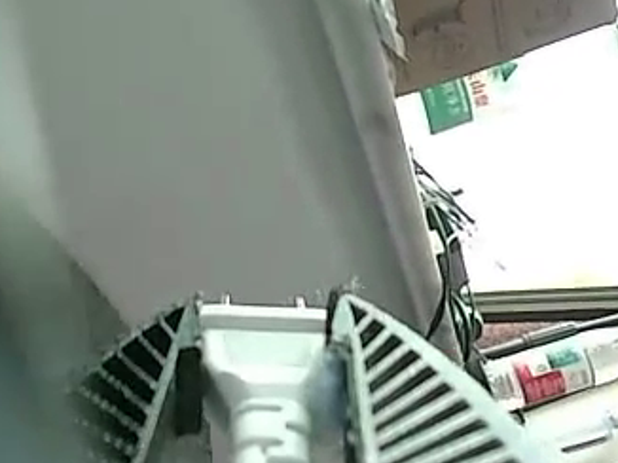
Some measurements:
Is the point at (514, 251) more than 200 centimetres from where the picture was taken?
nope

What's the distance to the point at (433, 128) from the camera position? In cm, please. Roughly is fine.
Depth: 68 centimetres.

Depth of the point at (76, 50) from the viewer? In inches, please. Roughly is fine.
That's 20 inches.

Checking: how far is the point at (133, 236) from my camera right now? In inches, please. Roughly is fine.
It's 25 inches away.

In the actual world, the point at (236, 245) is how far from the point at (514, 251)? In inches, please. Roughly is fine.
Estimated: 21 inches.

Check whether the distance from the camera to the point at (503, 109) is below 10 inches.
nope

